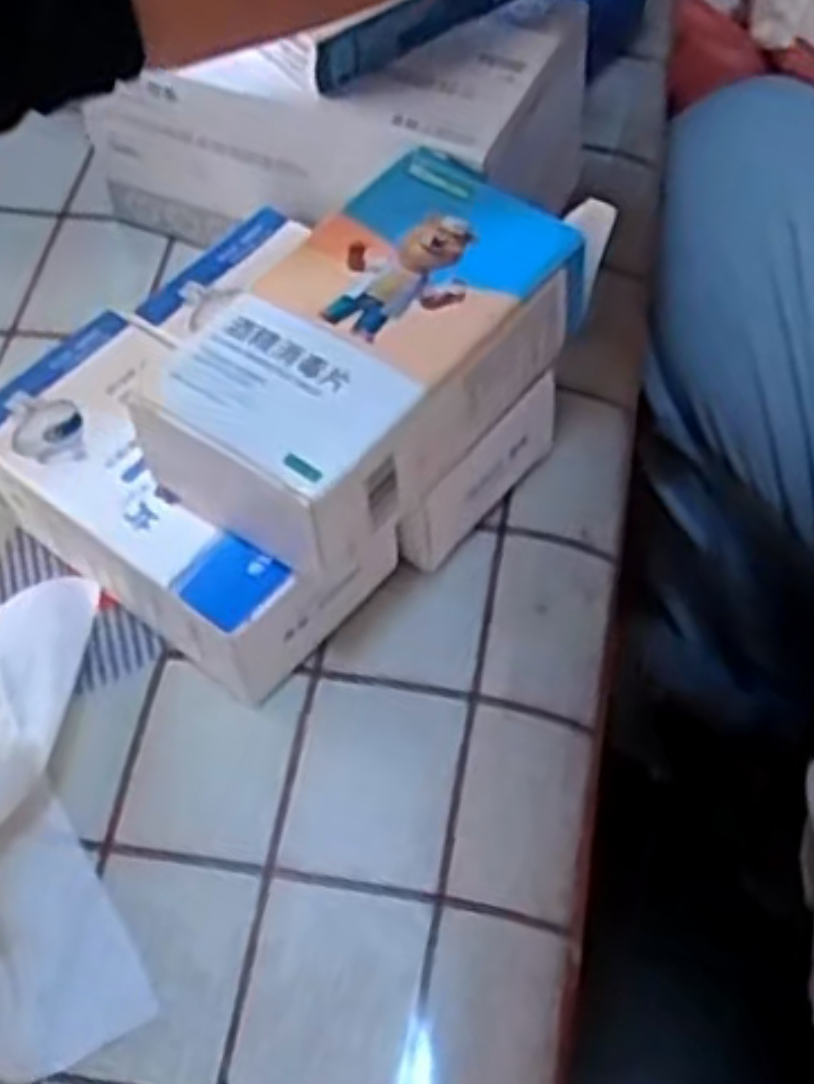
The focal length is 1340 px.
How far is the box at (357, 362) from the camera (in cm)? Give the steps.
Edges: (521, 201), (205, 520)
Real size ~ 10.7 cm
Size in pixels = sqrt((521 - 205)**2 + (520 - 201)**2) = 449 px
Distance from the camera = focal length * real size / size in pixels = 1340 * 10.7 / 449 = 31.9 cm
